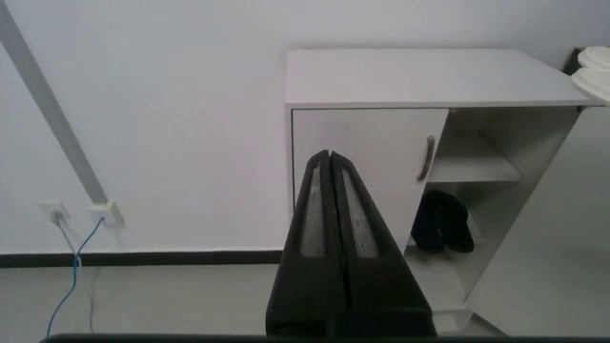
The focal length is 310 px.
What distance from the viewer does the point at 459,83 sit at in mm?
586

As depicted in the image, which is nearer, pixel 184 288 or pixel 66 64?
pixel 66 64

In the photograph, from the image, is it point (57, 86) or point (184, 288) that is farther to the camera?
point (184, 288)

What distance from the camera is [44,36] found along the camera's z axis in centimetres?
73.4

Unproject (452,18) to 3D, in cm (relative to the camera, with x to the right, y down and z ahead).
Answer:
(36.0, -38.1, 74.5)

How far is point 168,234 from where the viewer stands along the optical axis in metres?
1.18

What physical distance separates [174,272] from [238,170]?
0.57m

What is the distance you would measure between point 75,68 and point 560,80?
1.10 m

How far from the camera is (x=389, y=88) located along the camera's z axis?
567mm

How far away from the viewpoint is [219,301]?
1.16m

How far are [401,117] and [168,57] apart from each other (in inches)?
23.20

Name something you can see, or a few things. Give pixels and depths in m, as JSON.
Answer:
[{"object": "shelf", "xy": [473, 167], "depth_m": 0.755}]

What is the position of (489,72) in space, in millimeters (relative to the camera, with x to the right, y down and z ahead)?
(383, -212, 634)

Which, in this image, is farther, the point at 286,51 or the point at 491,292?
the point at 491,292

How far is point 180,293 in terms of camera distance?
1182 millimetres

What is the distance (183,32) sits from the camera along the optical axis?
0.74 m

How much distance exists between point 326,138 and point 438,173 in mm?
330

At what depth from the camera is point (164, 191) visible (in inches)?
40.92
